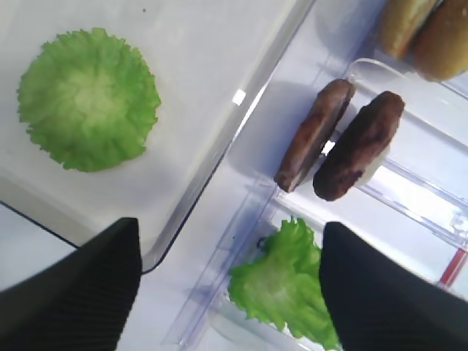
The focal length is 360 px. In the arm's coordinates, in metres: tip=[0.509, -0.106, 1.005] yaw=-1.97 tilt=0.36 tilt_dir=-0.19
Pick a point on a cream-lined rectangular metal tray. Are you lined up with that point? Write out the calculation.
Cream-lined rectangular metal tray: pixel (220, 140)
Going straight down, the gripper lands at: (250, 186)
Offset right in the image ≈ -0.027 m
Offset up in the image ≈ 0.041 m
Image right, in the arm's axes = (cos(yaw), sin(yaw)) = (cos(-1.97), sin(-1.97)) = (-0.389, -0.921)
Image up, in the arm's axes = (-sin(yaw), cos(yaw)) = (0.921, -0.389)
Move = offset right × image right + offset up × image up = -0.027 × (-0.389, -0.921) + 0.041 × (0.921, -0.389) = (0.048, 0.009) m
Target = tip + move = (0.509, -0.106) + (0.048, 0.009) = (0.557, -0.097) m
Length of the move = √(0.048² + 0.009²) = 0.049 m
Lined up (within 0.02 m)? 0.049 ≥ 0.02, so no
